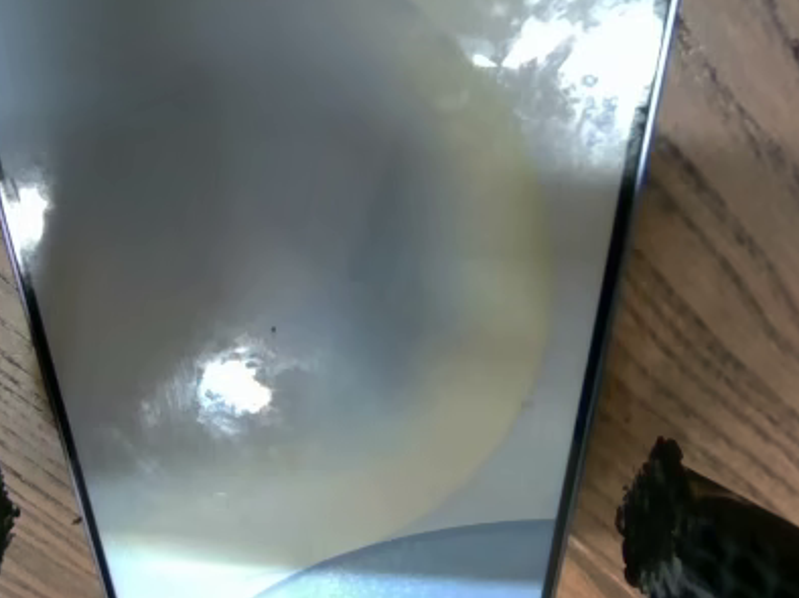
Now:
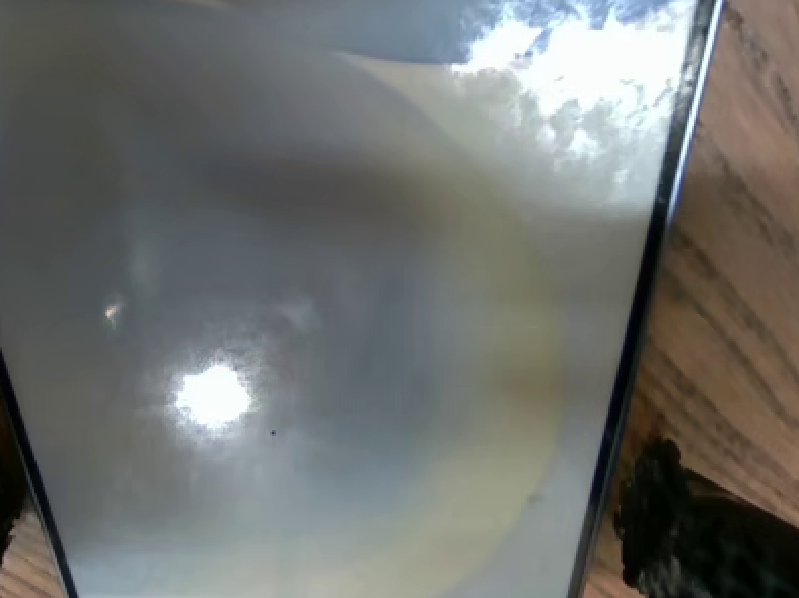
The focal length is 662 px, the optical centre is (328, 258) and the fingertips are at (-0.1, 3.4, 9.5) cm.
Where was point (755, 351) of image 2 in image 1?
[746, 269]
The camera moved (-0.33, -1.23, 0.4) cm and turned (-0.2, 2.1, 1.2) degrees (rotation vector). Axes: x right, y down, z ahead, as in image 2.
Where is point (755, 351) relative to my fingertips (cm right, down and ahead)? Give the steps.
Same point in image 1: (746, 269)
Lens distortion: small
Without the rotation = (746, 269) rotated by (0.2, -2.1, -1.2) degrees = (713, 258)
Parallax in y = 258 - 351 = -93 px
Pixels from centre = 258 - 258 = 0 px
Depth = (focal length × move down - pixels from centre × move ahead) / parallax = (662 × (-1.23) - 0 × 0.4) / (-93) = (-814.26 - 0) / (-93) = -814.26 / (-93) = 8.8 cm
Right of the camera = (x - centre x) × depth / focal length = (755 - 328) × 8.8 / 662 = 5.7 cm
Down from the camera = (y - centre y) × depth / focal length = (351 - 258) × 8.8 / 662 = 1.2 cm
Offset = (right, down, depth) - fingertips = (5.7, 1.2, 8.8) - (-0.1, 3.4, 9.5) = (5.8, -2.2, -0.7) cm
Would the fingertips close on that exact spot? no
